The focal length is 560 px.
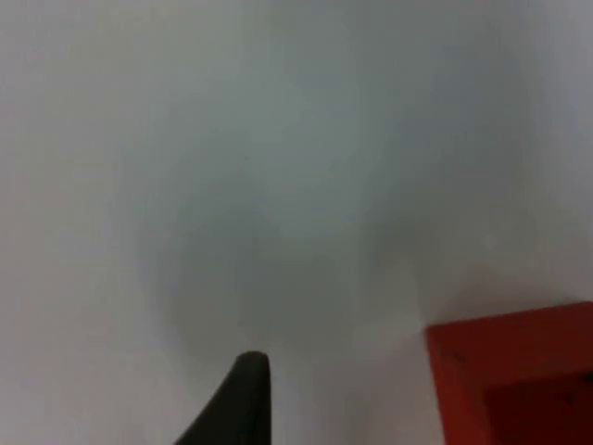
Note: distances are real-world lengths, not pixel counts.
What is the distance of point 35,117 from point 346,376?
0.115 m

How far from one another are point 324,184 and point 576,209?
0.233 feet

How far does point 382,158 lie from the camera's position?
16.0 cm

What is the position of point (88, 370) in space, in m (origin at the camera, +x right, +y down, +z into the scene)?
(-0.059, 0.038, 0.163)

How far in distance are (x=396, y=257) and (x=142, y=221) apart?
7.3 centimetres

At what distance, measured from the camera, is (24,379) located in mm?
164

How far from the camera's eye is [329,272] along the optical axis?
161 millimetres

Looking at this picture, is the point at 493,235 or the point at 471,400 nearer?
the point at 471,400

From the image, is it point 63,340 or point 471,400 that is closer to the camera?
point 471,400

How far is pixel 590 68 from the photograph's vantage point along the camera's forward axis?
15.8 centimetres

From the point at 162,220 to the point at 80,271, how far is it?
0.091ft

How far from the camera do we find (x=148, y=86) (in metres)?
0.160

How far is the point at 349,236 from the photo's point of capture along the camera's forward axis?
0.528 feet

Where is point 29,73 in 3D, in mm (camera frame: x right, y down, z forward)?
(-75, -47, 161)

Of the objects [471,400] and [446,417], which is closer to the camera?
[471,400]

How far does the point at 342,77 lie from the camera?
159 millimetres

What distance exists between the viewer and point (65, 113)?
0.528 feet

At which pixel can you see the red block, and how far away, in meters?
(514, 375), 0.117 meters
